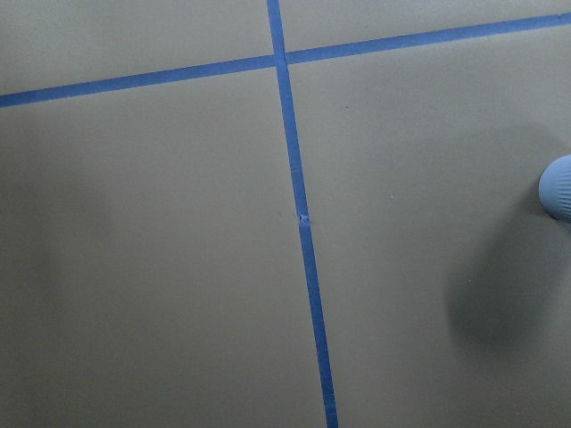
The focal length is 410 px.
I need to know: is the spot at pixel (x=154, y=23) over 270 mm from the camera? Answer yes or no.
yes
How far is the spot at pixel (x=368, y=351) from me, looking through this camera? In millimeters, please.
About 361 mm from the camera.
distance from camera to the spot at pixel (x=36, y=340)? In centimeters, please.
Approximately 36.0 cm.
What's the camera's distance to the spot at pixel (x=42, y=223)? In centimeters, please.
Close to 35.4 cm.
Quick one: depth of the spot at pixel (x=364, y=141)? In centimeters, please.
Around 35.0 cm.
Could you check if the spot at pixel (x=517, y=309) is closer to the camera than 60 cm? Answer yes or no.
yes
